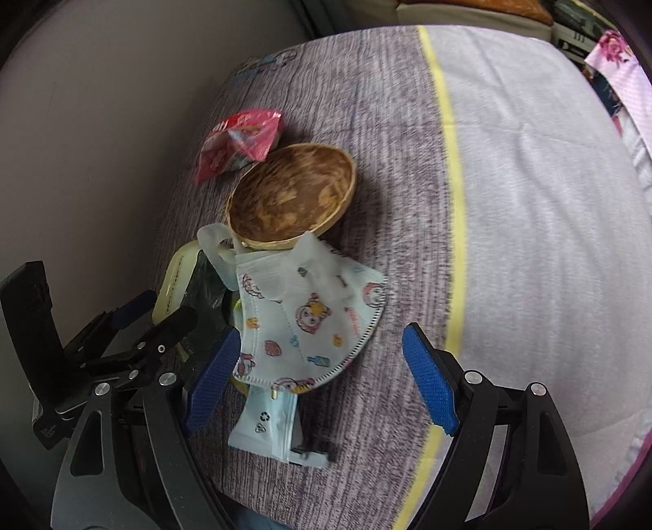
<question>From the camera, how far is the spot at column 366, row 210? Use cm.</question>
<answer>18.3</answer>
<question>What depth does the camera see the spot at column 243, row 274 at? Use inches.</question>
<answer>5.3</answer>
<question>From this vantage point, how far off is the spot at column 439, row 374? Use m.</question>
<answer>0.076</answer>
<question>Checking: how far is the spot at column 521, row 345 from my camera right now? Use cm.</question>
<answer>12.0</answer>
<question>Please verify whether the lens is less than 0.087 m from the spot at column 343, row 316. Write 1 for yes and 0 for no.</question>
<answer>0</answer>
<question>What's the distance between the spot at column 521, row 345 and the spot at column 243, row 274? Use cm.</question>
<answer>18.3</answer>
